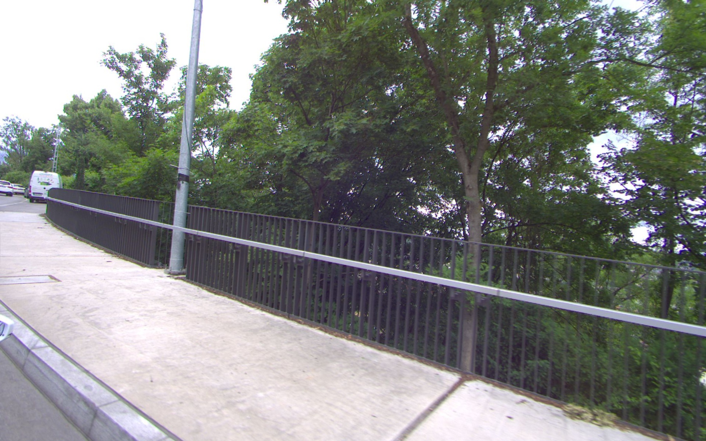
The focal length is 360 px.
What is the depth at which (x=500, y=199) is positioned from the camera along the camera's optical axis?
10.4 metres

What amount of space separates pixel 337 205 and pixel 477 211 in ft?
21.8

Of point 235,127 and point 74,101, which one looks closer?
point 235,127

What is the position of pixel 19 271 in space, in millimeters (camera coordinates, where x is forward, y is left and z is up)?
(5831, 5387, -635)

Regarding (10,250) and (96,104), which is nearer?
(10,250)

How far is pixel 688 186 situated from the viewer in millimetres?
6402

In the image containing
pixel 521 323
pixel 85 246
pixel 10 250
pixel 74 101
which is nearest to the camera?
pixel 521 323

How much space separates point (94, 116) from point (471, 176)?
5288 cm

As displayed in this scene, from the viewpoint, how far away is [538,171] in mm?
12882

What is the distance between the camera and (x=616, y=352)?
13459 millimetres

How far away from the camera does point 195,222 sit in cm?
645

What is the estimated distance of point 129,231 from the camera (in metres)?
8.13

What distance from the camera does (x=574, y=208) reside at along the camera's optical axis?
398 inches

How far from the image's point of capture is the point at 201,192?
12222 mm

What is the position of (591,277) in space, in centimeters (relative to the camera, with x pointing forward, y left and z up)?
(1184, -773, -147)

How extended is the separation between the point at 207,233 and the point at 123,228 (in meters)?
3.62

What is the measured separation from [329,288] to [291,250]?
718 centimetres

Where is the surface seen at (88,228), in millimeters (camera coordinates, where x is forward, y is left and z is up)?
(9970, 7329, 41)

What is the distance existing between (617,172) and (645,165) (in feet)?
11.2

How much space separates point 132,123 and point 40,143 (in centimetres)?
5327

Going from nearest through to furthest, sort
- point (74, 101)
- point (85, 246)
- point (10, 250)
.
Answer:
point (10, 250) < point (85, 246) < point (74, 101)

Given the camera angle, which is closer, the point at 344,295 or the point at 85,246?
the point at 85,246

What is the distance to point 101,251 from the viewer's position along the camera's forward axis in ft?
28.6
